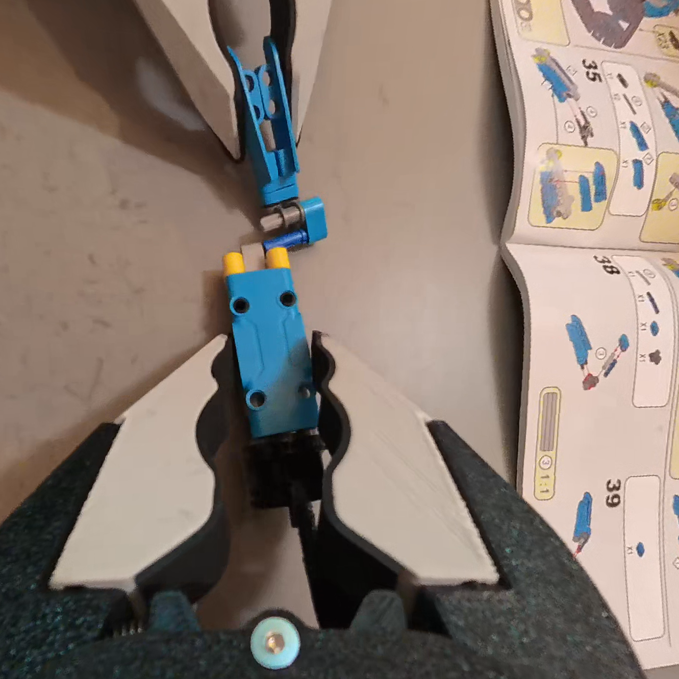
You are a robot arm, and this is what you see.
The blue block at pixel (266,357) sits 13 cm from the camera.
The black wheel at pixel (283,468) sits 13 cm from the camera.
The spot at pixel (279,533) sits 15 cm from the camera.
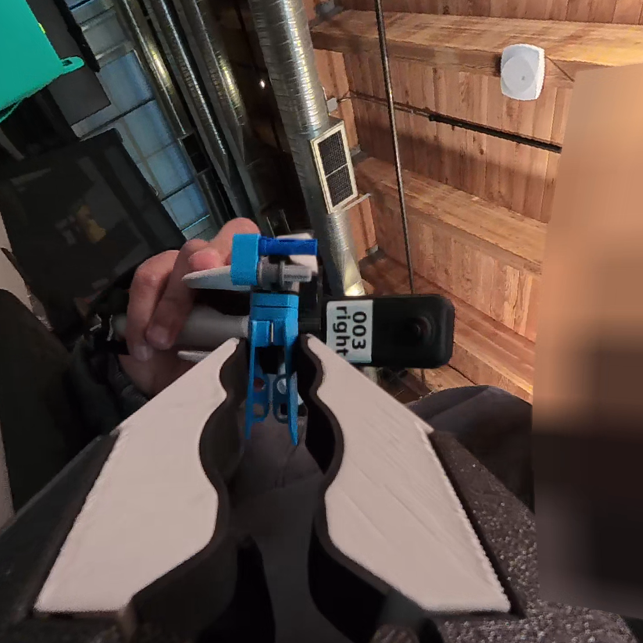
The spot at pixel (236,353) sits 12 cm from the camera.
The spot at pixel (22,118) sits 274 cm from the camera.
The spot at pixel (317,9) sits 425 cm from the camera.
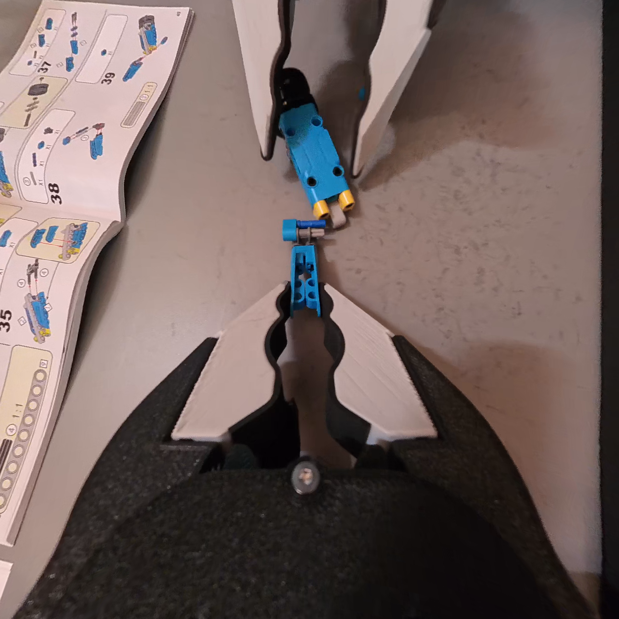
The assembly at pixel (311,151) sits 15 cm from the camera.
The spot at pixel (224,304) sits 16 cm from the camera.
The dark blue pin at pixel (294,229) sits 15 cm from the camera.
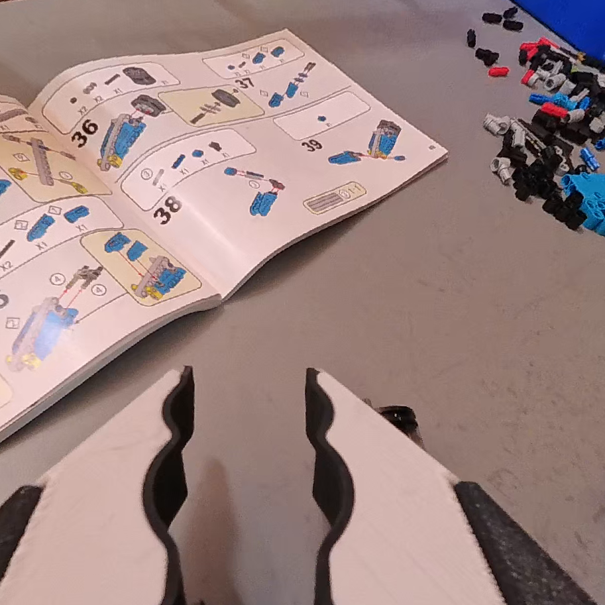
The open paper instruction booklet at pixel (36,234) sits 19 cm from the camera.
The spot at pixel (116,326) sits 18 cm from the camera.
The spot at pixel (150,283) sits 20 cm from the camera.
